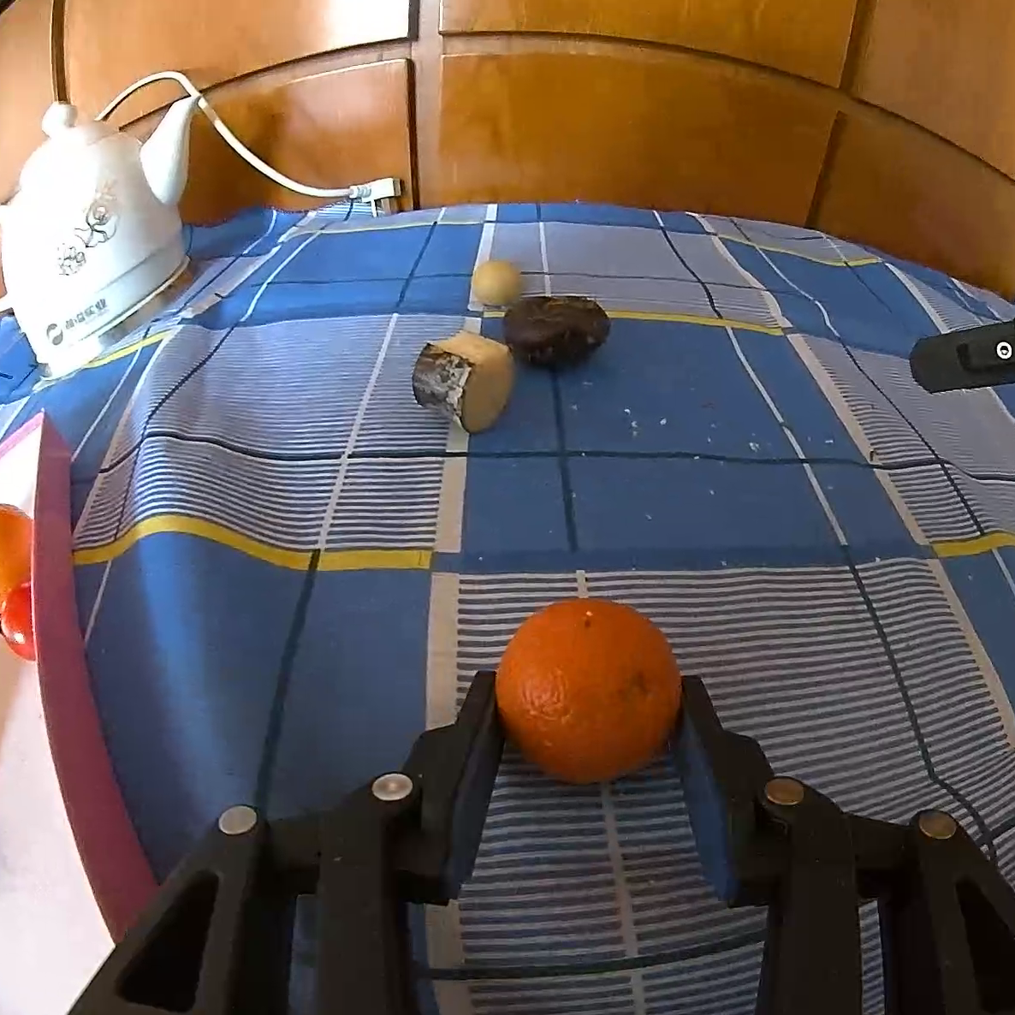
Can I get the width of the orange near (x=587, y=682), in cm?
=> 4 cm
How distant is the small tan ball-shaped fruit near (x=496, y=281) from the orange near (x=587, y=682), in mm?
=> 221 mm
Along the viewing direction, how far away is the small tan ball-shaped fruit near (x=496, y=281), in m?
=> 0.24 m
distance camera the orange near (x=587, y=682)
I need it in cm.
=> 9 cm
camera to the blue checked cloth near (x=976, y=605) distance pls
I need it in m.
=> 0.16 m
